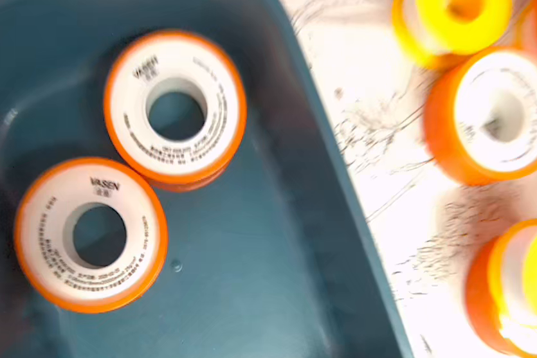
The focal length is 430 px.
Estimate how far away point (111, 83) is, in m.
0.21
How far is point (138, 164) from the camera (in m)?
0.21
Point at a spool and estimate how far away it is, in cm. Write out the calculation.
Pixel: (89, 288)
Edge pixels: (58, 165), (123, 305)
Size in the image = √((123 − 58)² + (305 − 165)²) = 154 px
Real size ≈ 7.0 cm
Distance = focal length × real size ÷ size in the image = 430 × 7.0 ÷ 154 = 19.5 cm
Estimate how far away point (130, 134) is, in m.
0.21
